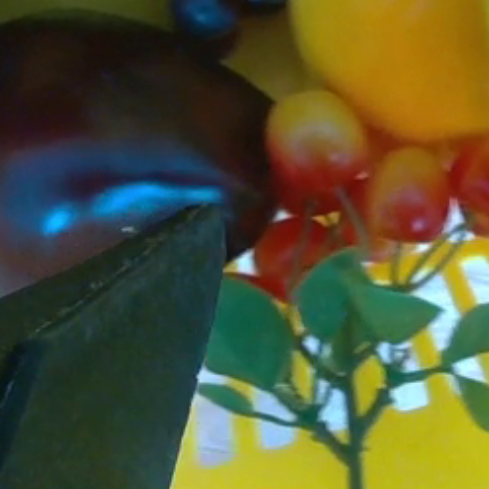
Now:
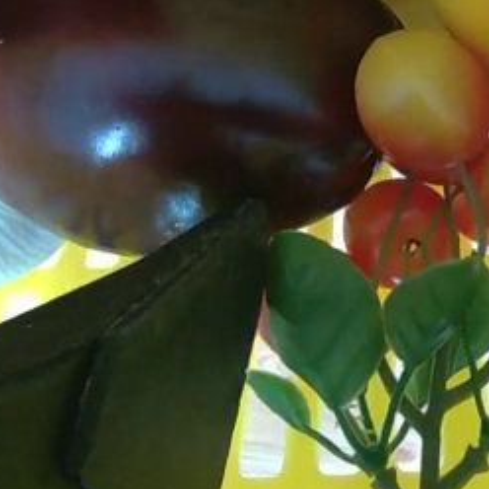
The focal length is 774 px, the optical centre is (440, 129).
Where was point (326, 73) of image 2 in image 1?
[217, 141]
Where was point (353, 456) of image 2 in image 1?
[292, 420]
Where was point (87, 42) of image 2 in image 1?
[29, 148]
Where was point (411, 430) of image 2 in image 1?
[333, 390]
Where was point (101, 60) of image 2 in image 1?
[42, 159]
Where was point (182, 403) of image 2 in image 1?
on the gripper
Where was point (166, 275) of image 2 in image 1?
on the gripper
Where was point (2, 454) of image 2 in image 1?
on the gripper
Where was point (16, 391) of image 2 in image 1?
on the gripper
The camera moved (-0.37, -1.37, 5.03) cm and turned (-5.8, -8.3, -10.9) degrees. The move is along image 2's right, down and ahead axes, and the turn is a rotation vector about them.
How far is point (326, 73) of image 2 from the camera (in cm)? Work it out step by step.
Match in image 1: (217, 141)
Lens distortion: small
With the camera's turn undone = (217, 141) rotated by (5.8, 8.3, 10.9) degrees = (342, 33)
Parallax in y = 33 - 73 = -40 px
Pixels from centre = 33 - 129 = -96 px
Depth = (focal length × move down - pixels from centre × move ahead) / parallax = (774 × (-1.37) - (-96) × 5.03) / (-40) = (-1060.38 - (-482.88)) / (-40) = -577.5 / (-40) = 14.4 cm
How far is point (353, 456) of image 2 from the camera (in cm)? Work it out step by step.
Match in image 1: (292, 420)
Lens distortion: small
With the camera's turn undone = (292, 420) rotated by (5.8, 8.3, 10.9) degrees = (366, 308)
Parallax in y = 308 - 456 = -148 px
Pixels from centre = 308 - 129 = 179 px
Depth = (focal length × move down - pixels from centre × move ahead) / parallax = (774 × (-1.37) - 179 × 5.03) / (-148) = (-1060.38 - 900.37) / (-148) = -1960.75 / (-148) = 13.2 cm
